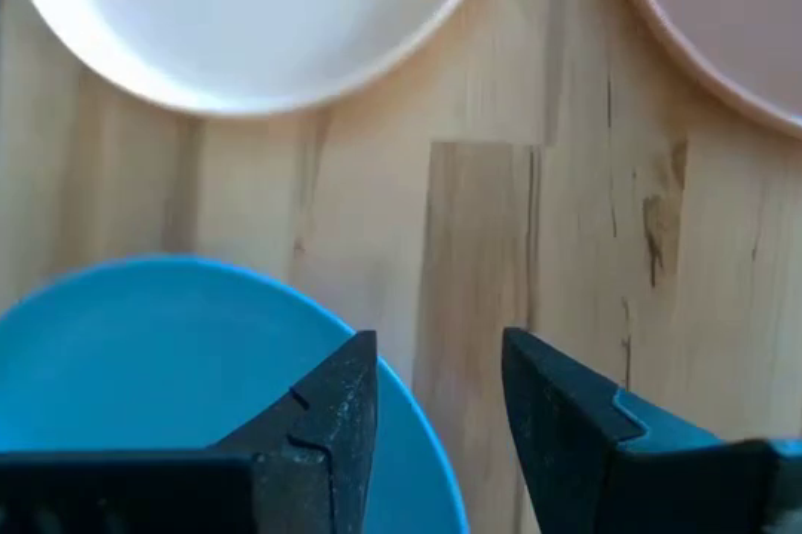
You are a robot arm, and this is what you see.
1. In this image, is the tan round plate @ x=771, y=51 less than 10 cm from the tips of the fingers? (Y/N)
N.
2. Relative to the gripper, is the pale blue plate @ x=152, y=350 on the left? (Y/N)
Y.
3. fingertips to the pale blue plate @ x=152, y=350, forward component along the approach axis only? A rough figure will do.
0.06 m.
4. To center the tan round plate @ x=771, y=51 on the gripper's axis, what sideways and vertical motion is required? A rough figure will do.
Right: 0.12 m and up: 0.07 m.
